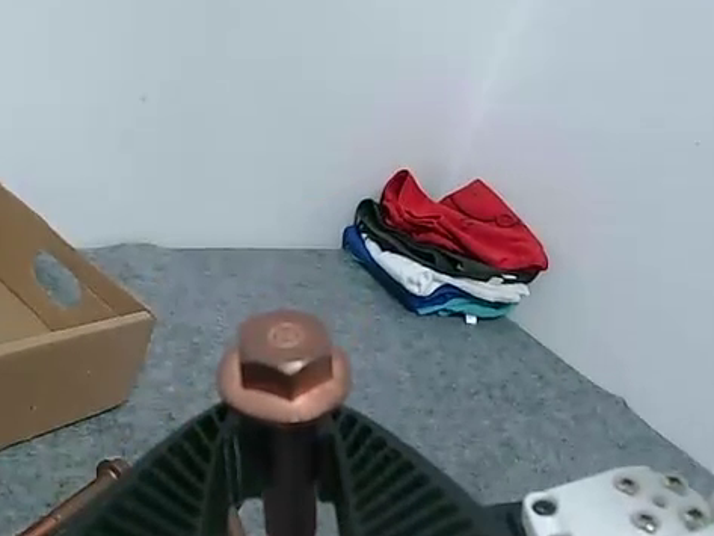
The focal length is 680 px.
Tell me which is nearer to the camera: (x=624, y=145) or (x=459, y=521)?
(x=459, y=521)

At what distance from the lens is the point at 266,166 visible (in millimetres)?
575

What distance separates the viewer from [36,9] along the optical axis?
0.402 m

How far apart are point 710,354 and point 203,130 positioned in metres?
0.430

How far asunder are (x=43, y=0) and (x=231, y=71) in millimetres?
140

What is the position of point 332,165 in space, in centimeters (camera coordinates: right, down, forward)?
(-2.2, -9.2, 62.1)

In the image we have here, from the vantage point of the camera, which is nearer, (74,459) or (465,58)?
(74,459)

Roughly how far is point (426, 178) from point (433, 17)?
16.9 centimetres

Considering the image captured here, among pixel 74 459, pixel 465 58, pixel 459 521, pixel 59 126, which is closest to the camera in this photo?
pixel 459 521

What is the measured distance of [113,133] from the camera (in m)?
0.474

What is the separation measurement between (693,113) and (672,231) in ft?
0.301

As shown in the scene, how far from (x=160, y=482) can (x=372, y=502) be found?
0.100ft

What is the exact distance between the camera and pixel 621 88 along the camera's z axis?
0.592 metres

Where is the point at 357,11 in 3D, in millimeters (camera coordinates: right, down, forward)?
(0, -199, 542)

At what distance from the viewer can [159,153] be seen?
0.505 m

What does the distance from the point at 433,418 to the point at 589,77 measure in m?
0.336

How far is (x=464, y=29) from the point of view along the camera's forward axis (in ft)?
2.038

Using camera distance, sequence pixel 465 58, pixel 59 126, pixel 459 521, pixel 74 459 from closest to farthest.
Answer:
pixel 459 521
pixel 74 459
pixel 59 126
pixel 465 58

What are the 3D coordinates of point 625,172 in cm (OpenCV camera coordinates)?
(22.4, -7.9, 59.6)

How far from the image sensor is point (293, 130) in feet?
1.872

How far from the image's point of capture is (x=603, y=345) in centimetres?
61.6

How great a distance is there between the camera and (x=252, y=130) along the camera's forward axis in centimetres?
54.5

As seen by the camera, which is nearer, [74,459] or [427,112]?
[74,459]
